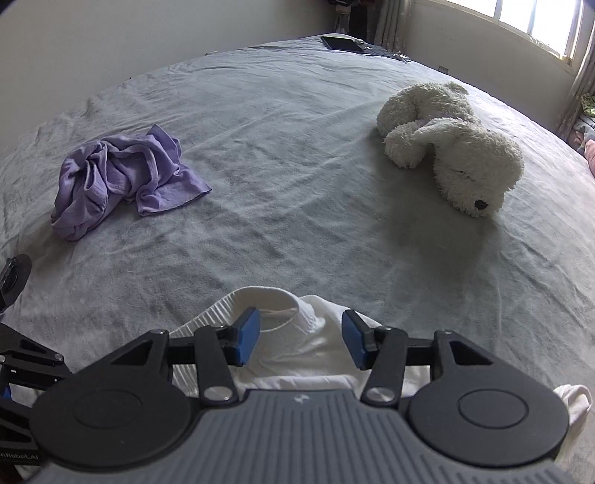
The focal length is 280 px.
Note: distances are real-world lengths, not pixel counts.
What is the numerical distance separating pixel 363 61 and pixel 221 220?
0.972 metres

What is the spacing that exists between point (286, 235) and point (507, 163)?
0.959ft

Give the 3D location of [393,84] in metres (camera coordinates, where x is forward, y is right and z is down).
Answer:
(0.689, 0.282, -0.486)

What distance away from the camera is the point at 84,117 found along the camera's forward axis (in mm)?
480

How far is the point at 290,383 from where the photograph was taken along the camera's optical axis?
0.161m

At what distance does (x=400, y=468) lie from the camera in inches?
1.34

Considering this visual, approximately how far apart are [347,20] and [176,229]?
249.7 cm

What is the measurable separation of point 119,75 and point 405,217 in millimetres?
1555

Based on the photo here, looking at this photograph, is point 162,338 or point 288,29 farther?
point 288,29

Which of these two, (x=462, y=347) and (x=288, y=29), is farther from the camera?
(x=288, y=29)

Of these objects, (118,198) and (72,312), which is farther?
(118,198)

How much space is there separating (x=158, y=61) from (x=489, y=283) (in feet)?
5.621

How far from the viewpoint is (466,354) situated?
7.0 cm

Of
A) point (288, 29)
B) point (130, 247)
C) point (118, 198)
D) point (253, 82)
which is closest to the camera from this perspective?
point (130, 247)

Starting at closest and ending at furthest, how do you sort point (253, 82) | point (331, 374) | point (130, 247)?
point (331, 374) < point (130, 247) < point (253, 82)

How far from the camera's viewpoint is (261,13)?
137.7cm

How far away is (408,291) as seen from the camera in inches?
9.58

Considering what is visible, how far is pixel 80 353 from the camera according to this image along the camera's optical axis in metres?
0.176

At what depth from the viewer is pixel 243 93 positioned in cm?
53.4

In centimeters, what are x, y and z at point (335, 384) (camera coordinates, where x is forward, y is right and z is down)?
(16.1, 2.3, 8.8)

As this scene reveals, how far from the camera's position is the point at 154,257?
24.6cm

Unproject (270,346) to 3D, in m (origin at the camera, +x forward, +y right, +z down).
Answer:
(0.172, -0.019, 0.065)

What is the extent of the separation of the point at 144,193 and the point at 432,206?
0.361 m
